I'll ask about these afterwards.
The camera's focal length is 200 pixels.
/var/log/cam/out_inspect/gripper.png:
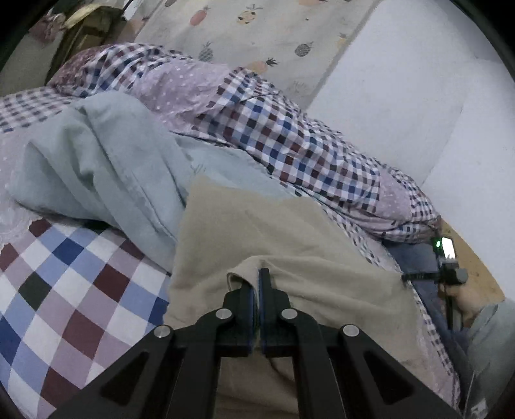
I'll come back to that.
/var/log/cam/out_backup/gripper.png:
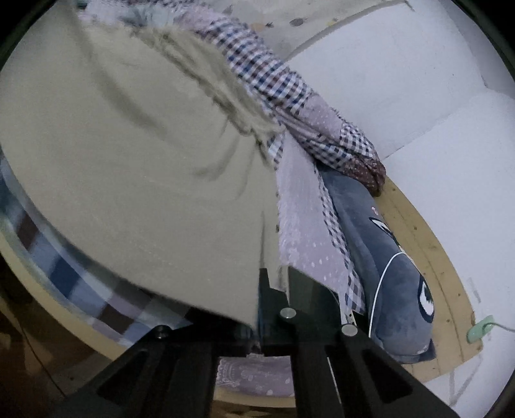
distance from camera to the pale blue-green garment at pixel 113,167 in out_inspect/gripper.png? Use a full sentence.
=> The pale blue-green garment at pixel 113,167 in out_inspect/gripper.png lies at roughly 0.146 metres from the camera.
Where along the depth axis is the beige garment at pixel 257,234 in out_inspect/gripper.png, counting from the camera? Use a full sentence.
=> Measured from the camera, the beige garment at pixel 257,234 in out_inspect/gripper.png is 0.164 metres away.
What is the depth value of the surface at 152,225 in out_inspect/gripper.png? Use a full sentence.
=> The camera sees the surface at 152,225 in out_inspect/gripper.png at a depth of 0.155 metres.
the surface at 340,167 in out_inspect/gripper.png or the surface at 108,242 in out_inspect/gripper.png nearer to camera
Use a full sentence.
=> Of the surface at 340,167 in out_inspect/gripper.png and the surface at 108,242 in out_inspect/gripper.png, the camera is closer to the surface at 108,242 in out_inspect/gripper.png.
